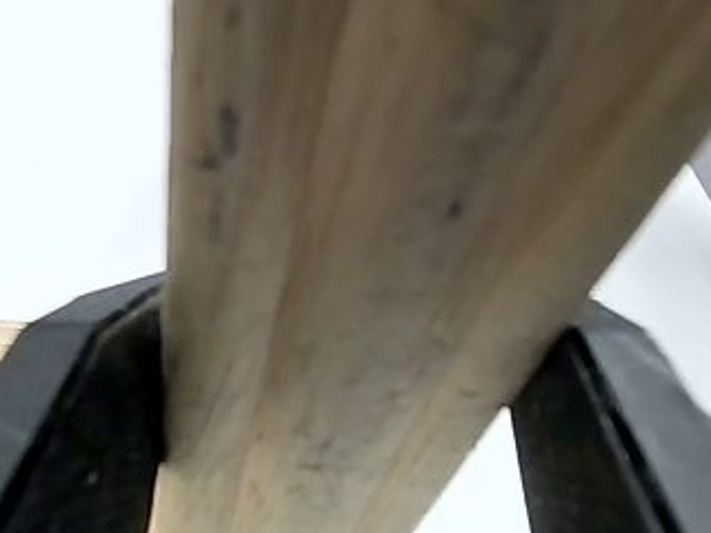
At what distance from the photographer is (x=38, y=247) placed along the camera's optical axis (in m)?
0.319

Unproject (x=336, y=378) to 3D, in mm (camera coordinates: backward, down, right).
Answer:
(-74, 12, -2)

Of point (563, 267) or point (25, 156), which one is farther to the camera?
point (25, 156)

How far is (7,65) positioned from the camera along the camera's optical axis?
45.3 cm

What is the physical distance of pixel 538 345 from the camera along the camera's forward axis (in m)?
0.073

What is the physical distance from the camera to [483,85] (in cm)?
5.1

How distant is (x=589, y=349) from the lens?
7.0 centimetres

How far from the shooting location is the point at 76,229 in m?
0.332

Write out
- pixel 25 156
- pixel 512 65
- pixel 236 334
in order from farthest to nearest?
1. pixel 25 156
2. pixel 236 334
3. pixel 512 65

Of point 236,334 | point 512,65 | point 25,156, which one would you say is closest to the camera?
point 512,65

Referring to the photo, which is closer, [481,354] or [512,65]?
[512,65]

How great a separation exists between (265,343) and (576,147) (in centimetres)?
3.6

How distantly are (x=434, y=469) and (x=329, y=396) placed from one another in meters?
0.021

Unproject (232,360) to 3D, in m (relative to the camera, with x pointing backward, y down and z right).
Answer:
(-0.073, 0.010, -0.013)

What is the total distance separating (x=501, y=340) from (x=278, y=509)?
4.2 cm

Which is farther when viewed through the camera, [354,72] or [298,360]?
[298,360]

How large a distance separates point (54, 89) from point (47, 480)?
441 millimetres

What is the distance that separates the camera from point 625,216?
61mm

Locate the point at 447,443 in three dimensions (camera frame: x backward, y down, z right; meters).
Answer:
(-0.084, 0.021, 0.011)

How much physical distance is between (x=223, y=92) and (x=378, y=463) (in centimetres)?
5.2

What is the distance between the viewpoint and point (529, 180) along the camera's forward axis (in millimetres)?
57

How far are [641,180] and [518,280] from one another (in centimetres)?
1.4

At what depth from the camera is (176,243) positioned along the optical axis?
0.065 metres
